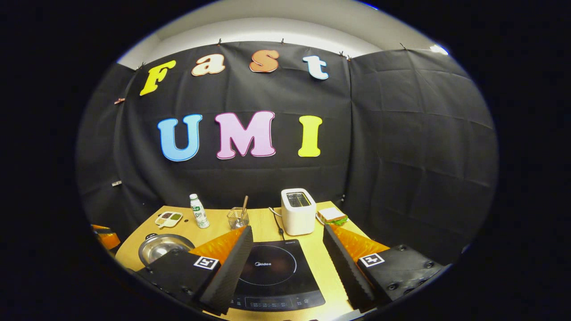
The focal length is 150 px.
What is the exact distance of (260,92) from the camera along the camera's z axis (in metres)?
0.800

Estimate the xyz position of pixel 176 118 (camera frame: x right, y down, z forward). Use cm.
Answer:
(-70.1, -32.9, 66.8)

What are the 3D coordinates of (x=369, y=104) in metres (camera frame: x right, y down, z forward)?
(0.635, -0.521, 0.867)

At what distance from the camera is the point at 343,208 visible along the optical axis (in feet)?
3.687

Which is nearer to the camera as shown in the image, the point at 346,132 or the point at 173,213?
the point at 173,213

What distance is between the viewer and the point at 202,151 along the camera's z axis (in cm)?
78.4

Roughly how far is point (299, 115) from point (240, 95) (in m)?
0.413

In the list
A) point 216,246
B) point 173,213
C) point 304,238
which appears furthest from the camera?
point 173,213

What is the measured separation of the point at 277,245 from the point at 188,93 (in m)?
1.074

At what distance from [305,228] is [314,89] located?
0.989 meters

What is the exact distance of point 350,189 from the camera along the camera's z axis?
3.506 ft

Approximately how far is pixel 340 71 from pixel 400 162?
3.156 ft

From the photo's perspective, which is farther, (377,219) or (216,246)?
(377,219)

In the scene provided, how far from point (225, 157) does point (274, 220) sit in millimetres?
518

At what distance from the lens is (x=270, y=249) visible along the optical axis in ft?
1.364

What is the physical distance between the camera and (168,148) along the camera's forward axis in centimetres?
68.4

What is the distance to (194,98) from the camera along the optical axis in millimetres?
683

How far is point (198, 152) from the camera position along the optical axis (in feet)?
2.547

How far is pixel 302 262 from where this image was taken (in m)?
0.347

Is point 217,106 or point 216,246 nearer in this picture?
point 216,246

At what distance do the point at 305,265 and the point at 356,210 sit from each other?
2.771 feet

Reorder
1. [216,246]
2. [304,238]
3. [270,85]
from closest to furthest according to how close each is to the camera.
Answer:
[216,246] → [304,238] → [270,85]

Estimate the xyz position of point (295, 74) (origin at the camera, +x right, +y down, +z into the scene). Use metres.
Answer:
(0.064, -0.728, 0.829)
